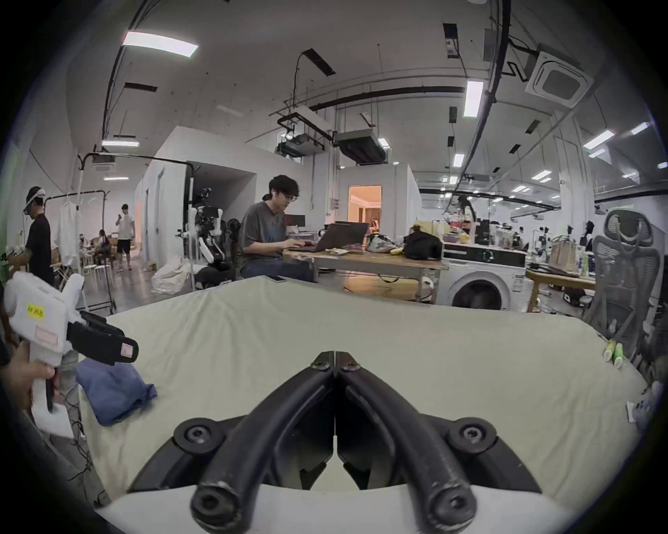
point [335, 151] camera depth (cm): 587
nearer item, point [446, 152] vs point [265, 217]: point [265, 217]
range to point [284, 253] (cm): 124
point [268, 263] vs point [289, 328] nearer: point [289, 328]
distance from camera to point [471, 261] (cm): 100
